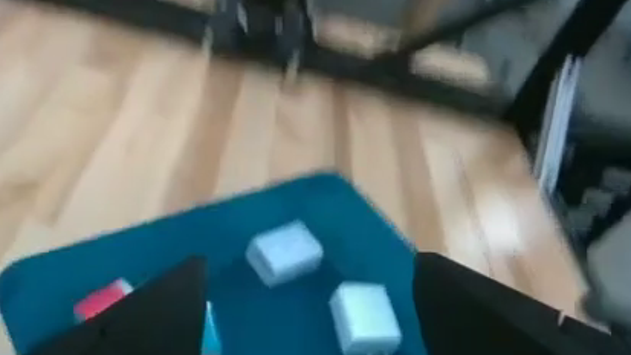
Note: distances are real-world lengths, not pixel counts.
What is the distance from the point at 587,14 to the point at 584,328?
24.41 inches

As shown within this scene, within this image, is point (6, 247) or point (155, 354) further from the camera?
point (6, 247)

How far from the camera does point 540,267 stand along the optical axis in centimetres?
50.6

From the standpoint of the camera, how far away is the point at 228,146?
493mm

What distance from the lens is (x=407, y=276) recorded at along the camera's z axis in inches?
14.27

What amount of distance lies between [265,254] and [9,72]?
332 mm

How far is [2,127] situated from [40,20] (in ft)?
0.675

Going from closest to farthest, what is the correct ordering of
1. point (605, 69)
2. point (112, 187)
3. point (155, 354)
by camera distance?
point (155, 354) → point (112, 187) → point (605, 69)

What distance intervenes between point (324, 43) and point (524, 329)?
0.655 metres

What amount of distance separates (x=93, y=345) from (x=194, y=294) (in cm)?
2.7

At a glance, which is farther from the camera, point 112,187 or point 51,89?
point 51,89

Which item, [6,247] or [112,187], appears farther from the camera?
[112,187]

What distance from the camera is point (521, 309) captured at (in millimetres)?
78

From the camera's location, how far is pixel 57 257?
0.266m

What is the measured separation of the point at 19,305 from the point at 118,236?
6.5 centimetres

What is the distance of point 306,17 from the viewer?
0.629 meters

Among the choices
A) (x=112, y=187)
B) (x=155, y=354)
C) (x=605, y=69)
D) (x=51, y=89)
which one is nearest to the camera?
(x=155, y=354)

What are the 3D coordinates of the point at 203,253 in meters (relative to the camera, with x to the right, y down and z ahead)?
(-0.081, 0.055, 0.352)

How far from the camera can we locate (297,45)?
2.086ft

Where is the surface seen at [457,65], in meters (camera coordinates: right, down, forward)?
(0.225, -0.180, 0.820)

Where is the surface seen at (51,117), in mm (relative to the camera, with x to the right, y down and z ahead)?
(-249, -57, 445)

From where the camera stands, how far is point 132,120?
1.568 ft

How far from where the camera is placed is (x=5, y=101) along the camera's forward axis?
43.9 cm
